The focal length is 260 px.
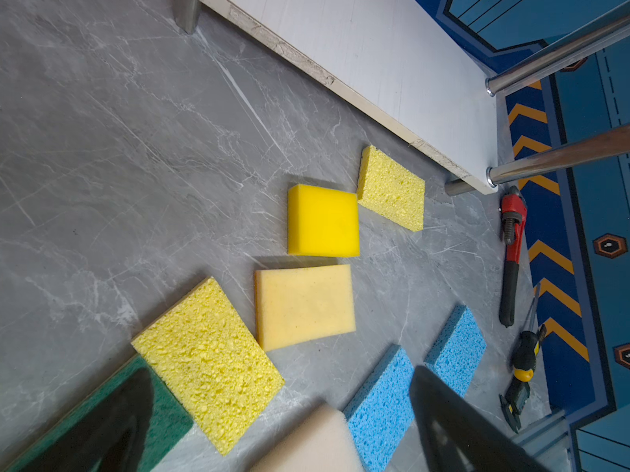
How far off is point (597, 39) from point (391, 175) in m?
0.309

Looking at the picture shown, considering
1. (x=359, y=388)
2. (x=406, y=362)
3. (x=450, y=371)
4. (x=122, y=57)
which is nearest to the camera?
(x=122, y=57)

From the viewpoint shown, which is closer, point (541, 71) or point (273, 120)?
point (273, 120)

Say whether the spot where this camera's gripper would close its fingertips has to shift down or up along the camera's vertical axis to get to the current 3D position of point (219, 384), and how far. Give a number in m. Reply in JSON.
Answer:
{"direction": "down", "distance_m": 0.068}

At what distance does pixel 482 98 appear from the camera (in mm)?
462

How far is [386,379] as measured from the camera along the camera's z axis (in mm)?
331

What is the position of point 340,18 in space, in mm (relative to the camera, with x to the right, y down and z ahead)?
(27, -224, 292)

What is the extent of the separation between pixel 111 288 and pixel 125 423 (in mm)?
162

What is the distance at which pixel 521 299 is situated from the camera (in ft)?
1.932

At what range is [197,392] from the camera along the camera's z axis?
0.205 meters

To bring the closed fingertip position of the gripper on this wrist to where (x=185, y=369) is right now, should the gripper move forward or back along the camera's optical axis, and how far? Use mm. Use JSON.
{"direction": "forward", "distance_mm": 107}

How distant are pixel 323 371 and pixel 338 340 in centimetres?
3.6

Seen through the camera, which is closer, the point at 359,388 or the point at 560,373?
the point at 359,388

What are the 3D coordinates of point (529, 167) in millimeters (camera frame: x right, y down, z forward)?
(291, -88, 402)

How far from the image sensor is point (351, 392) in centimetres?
31.5

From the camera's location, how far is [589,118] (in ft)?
2.076

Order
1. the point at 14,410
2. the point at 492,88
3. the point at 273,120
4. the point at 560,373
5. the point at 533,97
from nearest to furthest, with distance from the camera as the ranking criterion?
the point at 14,410
the point at 273,120
the point at 492,88
the point at 560,373
the point at 533,97

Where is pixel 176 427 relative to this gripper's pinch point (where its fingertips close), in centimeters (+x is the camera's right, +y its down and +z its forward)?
(-9.4, 8.7, 9.6)

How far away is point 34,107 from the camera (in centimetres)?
17.6

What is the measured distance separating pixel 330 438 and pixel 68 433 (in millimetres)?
259

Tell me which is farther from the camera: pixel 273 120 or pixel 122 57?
pixel 273 120

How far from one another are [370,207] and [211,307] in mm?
237

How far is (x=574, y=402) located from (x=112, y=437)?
2.763 ft

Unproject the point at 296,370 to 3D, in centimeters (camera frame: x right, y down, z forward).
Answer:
(-2.1, 13.1, 27.7)

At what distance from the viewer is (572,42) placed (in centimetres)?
40.4

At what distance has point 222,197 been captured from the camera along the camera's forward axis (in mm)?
253

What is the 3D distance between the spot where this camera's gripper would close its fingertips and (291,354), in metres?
0.194
